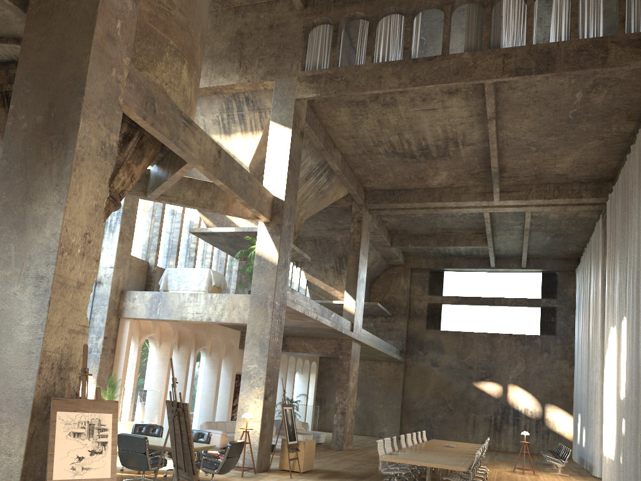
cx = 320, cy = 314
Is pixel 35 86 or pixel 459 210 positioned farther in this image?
pixel 459 210

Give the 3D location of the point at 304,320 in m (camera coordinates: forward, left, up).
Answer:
(15.54, 0.45, -0.15)

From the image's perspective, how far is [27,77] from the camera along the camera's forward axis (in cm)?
644

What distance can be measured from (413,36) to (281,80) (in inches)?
129

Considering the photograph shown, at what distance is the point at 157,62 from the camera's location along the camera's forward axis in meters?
8.88

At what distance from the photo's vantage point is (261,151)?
594 inches

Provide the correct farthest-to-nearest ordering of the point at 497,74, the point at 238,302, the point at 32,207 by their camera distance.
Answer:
1. the point at 238,302
2. the point at 497,74
3. the point at 32,207

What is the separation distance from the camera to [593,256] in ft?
66.3

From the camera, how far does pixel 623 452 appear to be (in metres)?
13.3

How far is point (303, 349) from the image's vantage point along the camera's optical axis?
65.4 feet

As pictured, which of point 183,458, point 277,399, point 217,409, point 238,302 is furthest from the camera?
point 277,399

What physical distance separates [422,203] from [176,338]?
961cm

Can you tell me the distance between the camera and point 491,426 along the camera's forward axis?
2635 cm

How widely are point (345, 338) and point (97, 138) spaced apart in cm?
1372

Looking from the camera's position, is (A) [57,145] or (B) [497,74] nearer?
(A) [57,145]

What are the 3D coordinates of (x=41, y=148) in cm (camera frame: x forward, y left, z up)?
(617, 314, 186)

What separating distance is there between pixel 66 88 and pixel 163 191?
5.29 meters

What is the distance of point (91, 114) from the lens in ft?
20.3

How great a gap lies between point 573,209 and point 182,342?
13.7 meters

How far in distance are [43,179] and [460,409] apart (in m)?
23.9

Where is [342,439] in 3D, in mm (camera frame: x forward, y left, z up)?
(18914, -764, -4276)

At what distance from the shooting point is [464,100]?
1369 centimetres
